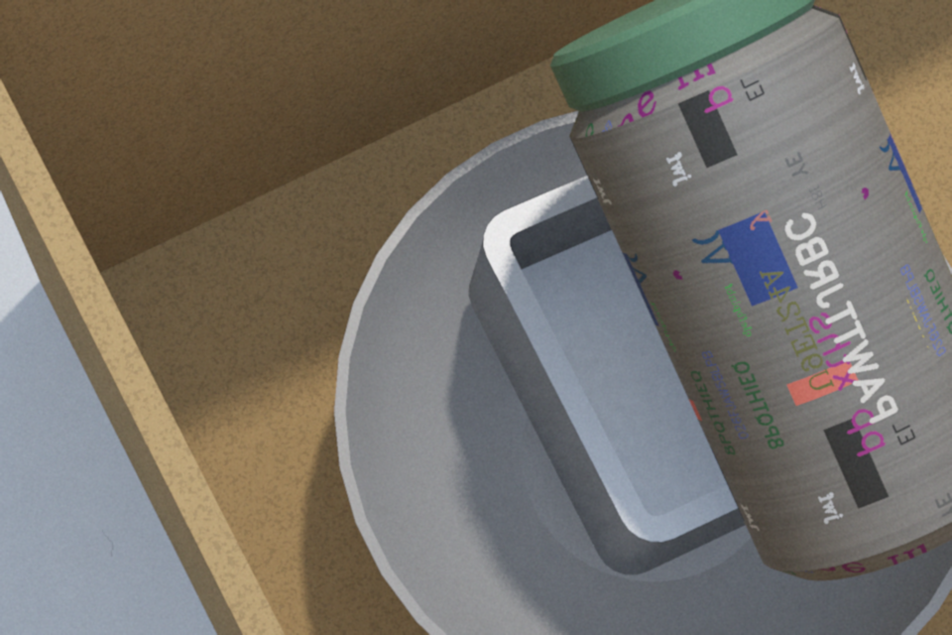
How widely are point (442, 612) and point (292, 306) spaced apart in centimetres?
11.9

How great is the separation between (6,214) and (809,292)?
11.12 inches

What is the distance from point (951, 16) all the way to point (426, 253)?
0.197 meters

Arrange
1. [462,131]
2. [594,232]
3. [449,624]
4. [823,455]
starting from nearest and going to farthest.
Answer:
1. [823,455]
2. [449,624]
3. [594,232]
4. [462,131]

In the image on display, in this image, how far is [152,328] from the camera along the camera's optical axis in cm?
72.6

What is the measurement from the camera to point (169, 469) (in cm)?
48.8

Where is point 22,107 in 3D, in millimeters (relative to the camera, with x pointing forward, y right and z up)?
(611, -115, 53)

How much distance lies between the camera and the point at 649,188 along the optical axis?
1.881ft

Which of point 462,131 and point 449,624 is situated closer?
point 449,624

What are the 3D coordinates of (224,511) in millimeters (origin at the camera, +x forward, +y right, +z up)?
(708, -74, -57)

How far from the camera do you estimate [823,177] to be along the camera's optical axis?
1.860 feet

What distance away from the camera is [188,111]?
662 millimetres

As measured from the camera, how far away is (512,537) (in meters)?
0.701

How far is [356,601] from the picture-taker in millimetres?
700

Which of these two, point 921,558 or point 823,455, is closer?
point 823,455

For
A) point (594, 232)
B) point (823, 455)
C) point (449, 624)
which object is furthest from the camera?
point (594, 232)

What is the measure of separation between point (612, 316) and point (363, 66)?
0.332 ft

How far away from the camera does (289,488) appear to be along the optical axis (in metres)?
0.711

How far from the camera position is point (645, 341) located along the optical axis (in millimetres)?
694

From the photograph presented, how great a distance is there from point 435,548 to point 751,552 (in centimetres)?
9.4

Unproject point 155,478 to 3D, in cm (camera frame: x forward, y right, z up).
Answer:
(54.9, -7.3, -3.7)

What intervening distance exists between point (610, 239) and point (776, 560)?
13.7 centimetres

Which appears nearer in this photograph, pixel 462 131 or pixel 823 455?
pixel 823 455
